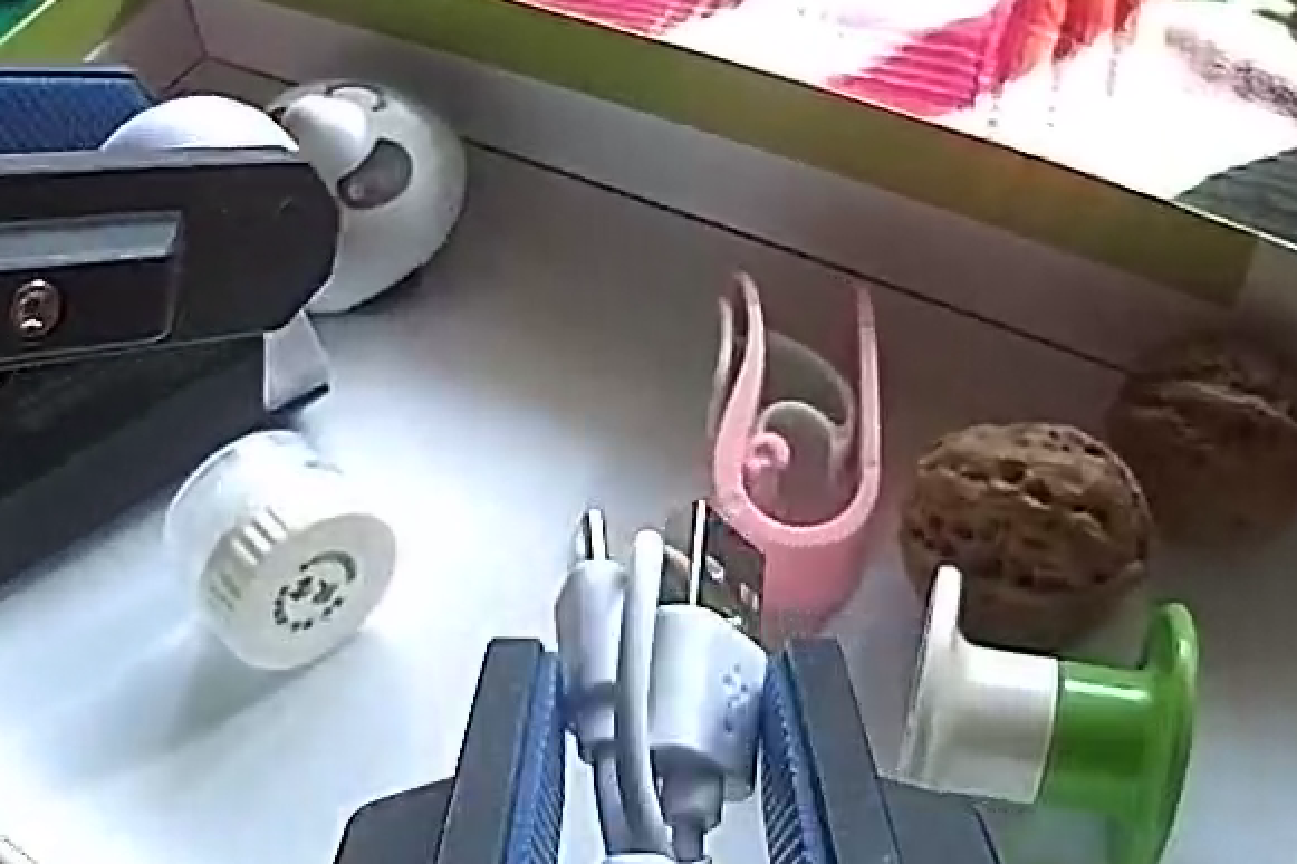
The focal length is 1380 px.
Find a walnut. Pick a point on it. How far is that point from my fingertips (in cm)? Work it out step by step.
Where the fingertips would meet: at (659, 716), depth ≈ 12.9 cm
Walnut: at (1048, 528), depth ≈ 15.4 cm
Forward = object depth - fingertip depth = 15.4 - 12.9 = 2.5 cm
Right of the fingertips ≈ 4.5 cm
Down from the fingertips ≈ -1.4 cm
Distance = √(forward² + right² + down²) = √(2.5² + 4.5² + (-1.4)²) = 5.3 cm
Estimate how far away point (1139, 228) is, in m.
0.18
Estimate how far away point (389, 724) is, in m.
0.17
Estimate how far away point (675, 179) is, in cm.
21.9
